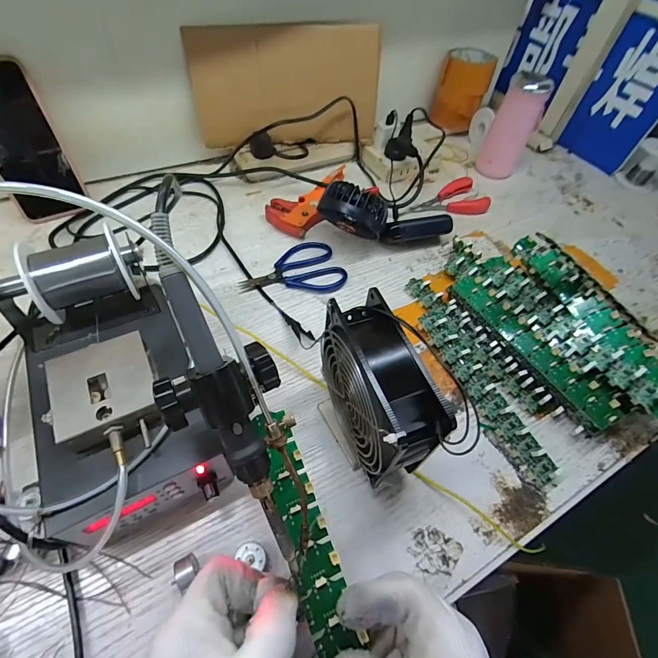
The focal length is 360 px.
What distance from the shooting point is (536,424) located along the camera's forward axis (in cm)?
35.9

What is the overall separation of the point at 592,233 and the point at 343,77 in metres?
0.431

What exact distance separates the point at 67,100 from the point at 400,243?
440mm

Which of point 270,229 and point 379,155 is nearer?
point 270,229

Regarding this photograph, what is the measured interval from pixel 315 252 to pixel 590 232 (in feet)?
1.375

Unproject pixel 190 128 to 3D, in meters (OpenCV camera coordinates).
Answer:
(-0.199, -0.288, 0.523)

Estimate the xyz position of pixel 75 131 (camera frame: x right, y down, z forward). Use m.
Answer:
(-0.312, -0.243, 0.447)

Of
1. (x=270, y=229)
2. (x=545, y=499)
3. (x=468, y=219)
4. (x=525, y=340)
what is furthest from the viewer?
(x=468, y=219)

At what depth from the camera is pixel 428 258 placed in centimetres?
48.6

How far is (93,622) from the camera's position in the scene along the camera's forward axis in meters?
0.250

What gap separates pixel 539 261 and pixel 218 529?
0.417 m

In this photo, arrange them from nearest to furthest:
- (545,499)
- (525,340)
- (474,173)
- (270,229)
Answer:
(545,499) < (525,340) < (270,229) < (474,173)

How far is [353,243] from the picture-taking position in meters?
0.498

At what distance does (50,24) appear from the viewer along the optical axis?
15.29 inches

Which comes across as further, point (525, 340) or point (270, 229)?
point (270, 229)

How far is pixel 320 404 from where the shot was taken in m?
0.351

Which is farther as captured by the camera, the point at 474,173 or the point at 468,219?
the point at 474,173

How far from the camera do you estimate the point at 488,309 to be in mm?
401

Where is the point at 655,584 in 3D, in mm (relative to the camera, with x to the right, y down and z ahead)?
(860, 673, 957)

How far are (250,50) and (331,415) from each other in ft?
1.563

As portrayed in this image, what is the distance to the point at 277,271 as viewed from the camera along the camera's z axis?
17.50 inches

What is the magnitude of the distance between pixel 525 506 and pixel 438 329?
0.183 m

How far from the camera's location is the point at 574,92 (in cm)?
60.2
